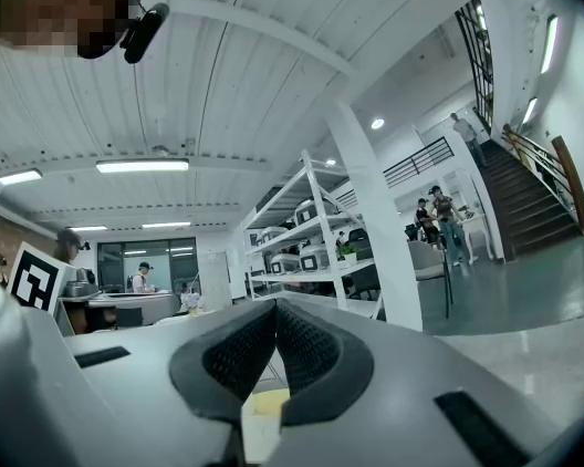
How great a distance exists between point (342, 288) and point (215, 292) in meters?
4.829

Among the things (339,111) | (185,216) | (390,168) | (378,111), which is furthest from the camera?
(390,168)

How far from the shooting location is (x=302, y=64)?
3.830 feet

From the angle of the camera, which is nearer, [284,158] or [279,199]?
[279,199]

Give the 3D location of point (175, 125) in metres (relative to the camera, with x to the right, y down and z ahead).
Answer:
(-1.356, -1.246, 1.445)

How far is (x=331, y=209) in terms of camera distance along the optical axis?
4.905 feet

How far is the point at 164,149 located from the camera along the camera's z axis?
1.370 m

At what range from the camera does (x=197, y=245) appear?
4865 millimetres

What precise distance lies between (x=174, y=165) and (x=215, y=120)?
0.747 m

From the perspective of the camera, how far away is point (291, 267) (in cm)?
203.7

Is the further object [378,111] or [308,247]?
[378,111]

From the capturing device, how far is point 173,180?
97.98 inches

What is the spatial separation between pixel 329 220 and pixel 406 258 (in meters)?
0.731

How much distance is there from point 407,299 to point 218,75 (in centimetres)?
258.1

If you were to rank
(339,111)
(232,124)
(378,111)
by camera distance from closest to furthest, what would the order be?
(339,111), (232,124), (378,111)

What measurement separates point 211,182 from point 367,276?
2.988 meters

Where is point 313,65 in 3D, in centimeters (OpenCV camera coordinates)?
(25.0, -165.2, 119.5)

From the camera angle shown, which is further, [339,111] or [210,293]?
[210,293]

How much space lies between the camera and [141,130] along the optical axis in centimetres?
129.1

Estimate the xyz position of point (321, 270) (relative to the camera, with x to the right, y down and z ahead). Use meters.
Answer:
(0.268, 0.339, 1.510)

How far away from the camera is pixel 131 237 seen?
13.101 feet

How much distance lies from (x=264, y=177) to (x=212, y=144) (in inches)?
47.20

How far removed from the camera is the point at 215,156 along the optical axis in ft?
7.251
